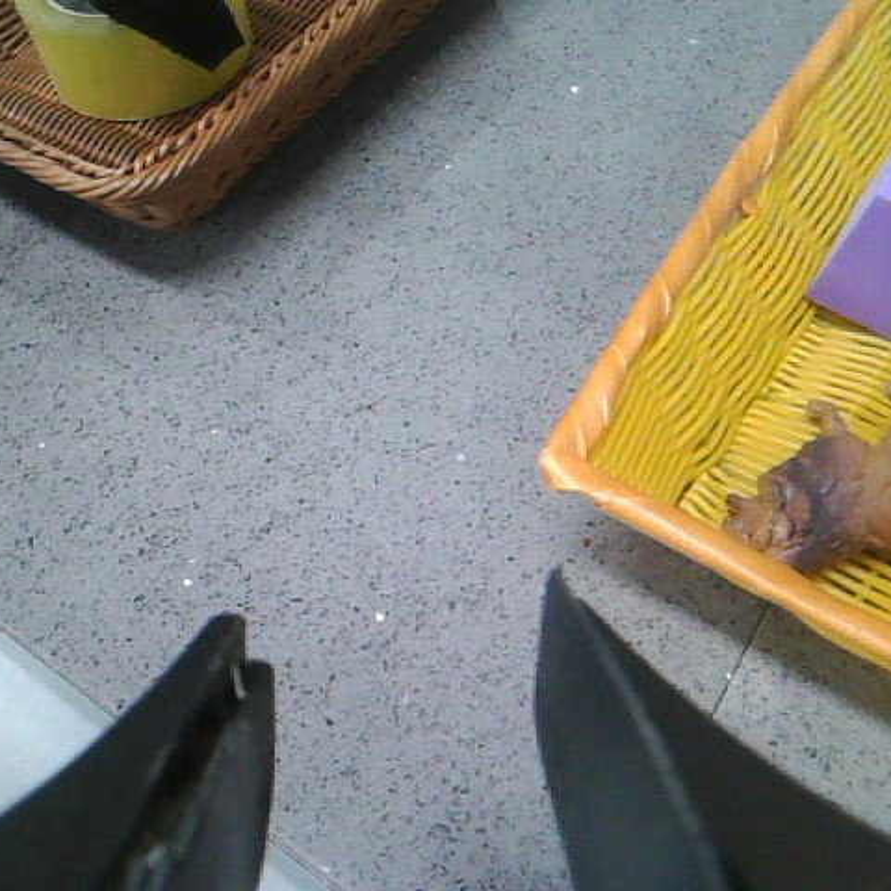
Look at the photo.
Suppose I mirror this picture across its horizontal axis. Would the brown toy then appear on the left or right? right
Viewing the camera frame correctly, on which side of the gripper is the brown toy, right or left? right
